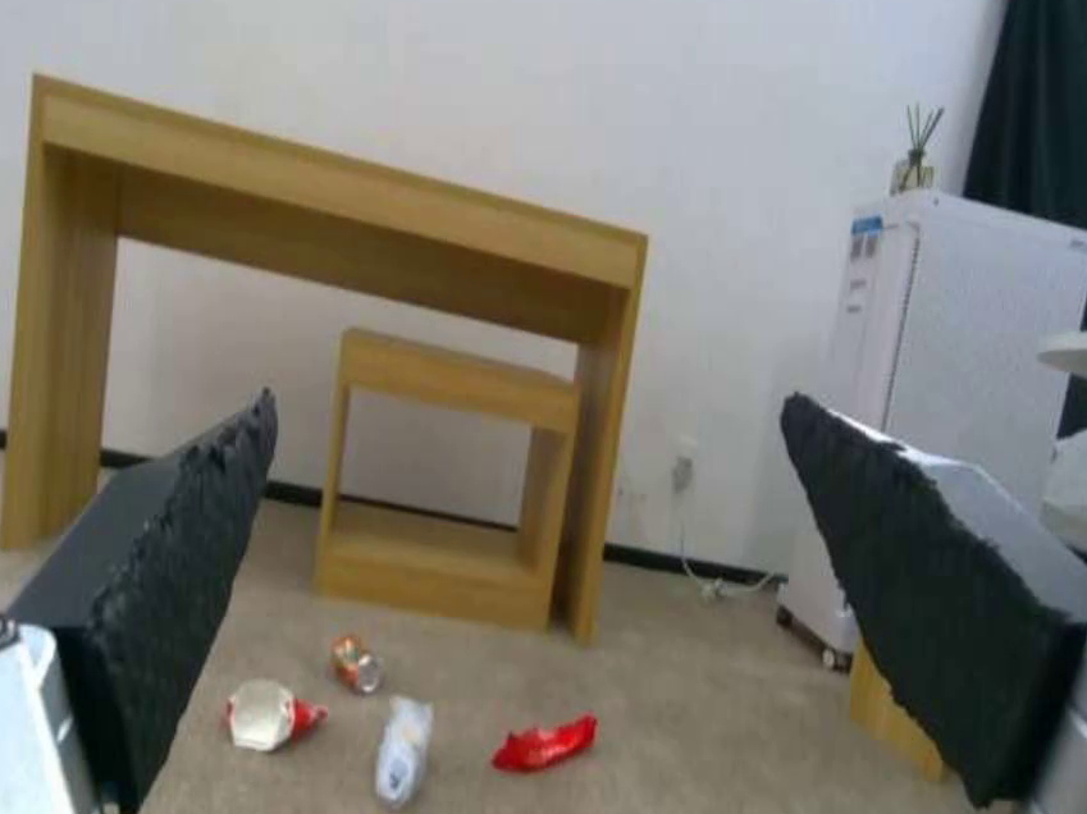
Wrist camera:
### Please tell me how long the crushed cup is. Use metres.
0.12 m

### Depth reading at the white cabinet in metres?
1.63 m

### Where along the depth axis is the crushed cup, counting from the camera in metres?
0.97 m

